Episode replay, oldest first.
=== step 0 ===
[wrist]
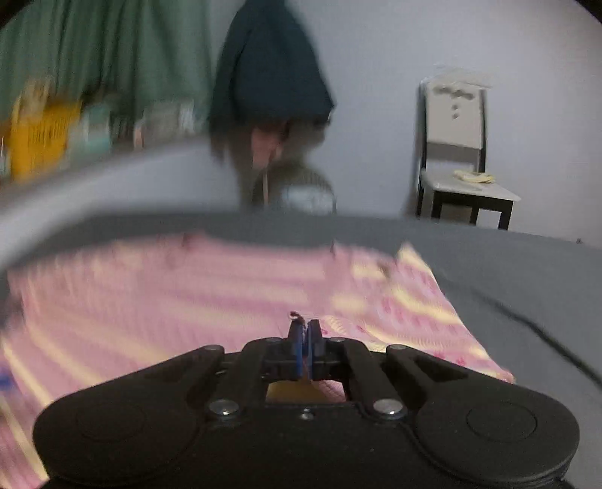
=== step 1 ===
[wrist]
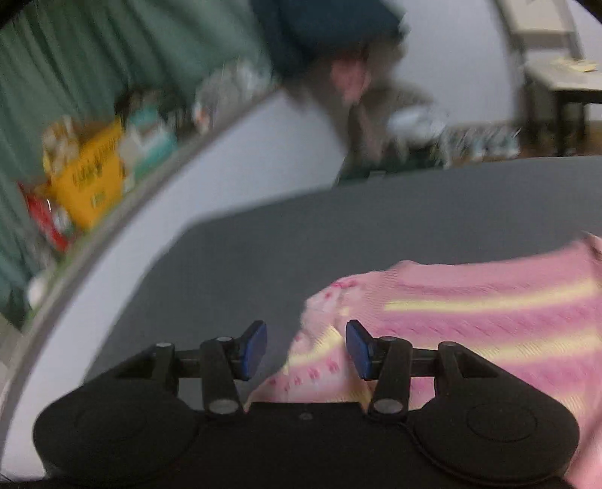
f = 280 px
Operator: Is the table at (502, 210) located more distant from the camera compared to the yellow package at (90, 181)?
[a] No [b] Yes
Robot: a
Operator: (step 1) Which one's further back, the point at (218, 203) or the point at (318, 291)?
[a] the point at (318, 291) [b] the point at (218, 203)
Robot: b
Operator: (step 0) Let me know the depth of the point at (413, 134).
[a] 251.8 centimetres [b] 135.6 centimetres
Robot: b
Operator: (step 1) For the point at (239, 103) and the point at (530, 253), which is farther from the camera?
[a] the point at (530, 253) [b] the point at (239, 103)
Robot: b
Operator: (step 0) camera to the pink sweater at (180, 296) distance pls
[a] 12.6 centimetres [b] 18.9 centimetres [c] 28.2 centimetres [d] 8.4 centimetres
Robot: c
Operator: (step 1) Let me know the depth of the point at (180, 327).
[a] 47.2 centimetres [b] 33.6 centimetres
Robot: b
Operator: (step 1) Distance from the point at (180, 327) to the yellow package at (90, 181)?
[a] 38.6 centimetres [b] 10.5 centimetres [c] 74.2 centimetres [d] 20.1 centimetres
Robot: c
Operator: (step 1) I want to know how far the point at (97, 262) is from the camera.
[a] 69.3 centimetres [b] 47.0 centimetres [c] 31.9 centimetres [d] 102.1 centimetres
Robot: b
